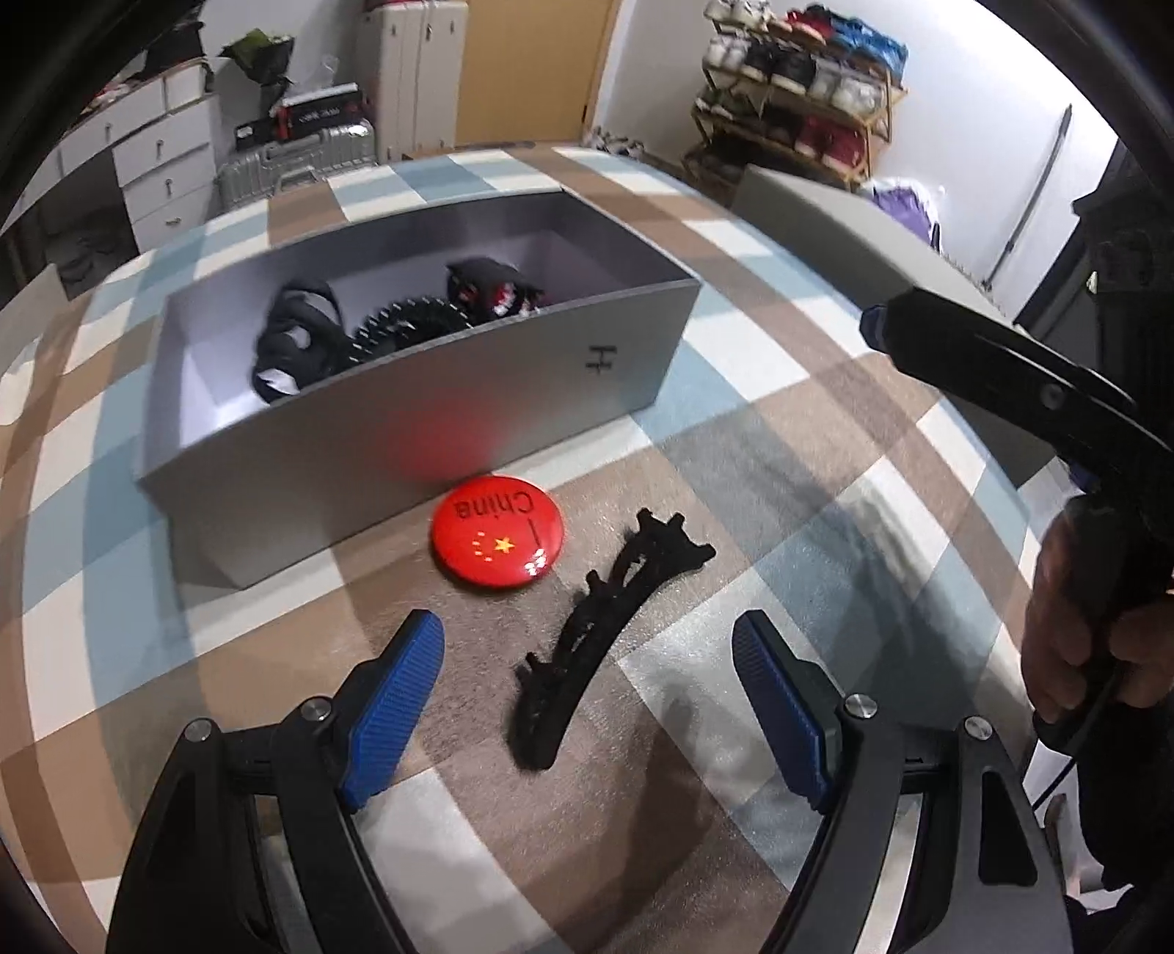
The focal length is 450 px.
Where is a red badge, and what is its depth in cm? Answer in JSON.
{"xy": [494, 544], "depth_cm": 13.6}
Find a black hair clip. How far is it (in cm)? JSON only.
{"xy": [599, 646], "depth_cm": 12.4}
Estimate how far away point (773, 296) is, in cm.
28.2
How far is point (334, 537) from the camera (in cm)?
13.1
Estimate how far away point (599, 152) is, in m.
0.43
